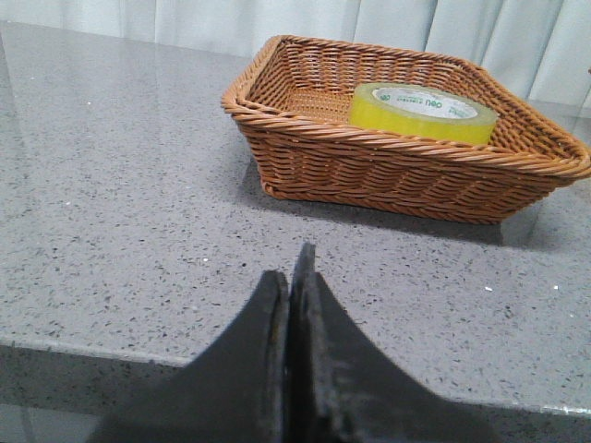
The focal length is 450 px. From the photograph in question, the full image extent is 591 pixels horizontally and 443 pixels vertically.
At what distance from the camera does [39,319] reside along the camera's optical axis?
0.195 meters

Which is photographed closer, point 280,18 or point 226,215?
point 226,215

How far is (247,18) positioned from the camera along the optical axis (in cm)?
72.2

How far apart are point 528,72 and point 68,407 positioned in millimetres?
793

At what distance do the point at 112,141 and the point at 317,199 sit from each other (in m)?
0.180

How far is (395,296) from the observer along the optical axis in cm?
24.1

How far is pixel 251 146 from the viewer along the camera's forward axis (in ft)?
0.960

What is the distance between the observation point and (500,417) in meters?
0.190

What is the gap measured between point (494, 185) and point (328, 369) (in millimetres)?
249

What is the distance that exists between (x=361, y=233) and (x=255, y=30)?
1.762ft

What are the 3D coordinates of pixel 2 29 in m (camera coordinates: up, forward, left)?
(0.257, 0.685, 0.442)

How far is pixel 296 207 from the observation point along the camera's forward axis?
314mm

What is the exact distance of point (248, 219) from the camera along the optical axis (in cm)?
29.1

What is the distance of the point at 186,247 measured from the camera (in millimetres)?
255

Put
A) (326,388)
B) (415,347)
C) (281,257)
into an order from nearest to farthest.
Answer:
1. (326,388)
2. (415,347)
3. (281,257)

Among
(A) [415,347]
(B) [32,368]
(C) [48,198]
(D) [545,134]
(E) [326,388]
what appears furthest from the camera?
(D) [545,134]

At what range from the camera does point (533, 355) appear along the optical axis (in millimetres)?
216

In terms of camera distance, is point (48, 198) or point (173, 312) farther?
point (48, 198)

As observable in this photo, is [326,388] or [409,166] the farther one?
[409,166]

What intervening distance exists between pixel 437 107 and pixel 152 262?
0.906 ft

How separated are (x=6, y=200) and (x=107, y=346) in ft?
0.468

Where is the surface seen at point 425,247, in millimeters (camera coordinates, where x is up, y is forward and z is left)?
(-30, 289, -82)

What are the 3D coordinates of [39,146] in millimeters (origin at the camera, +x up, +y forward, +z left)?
(41, 345, 194)
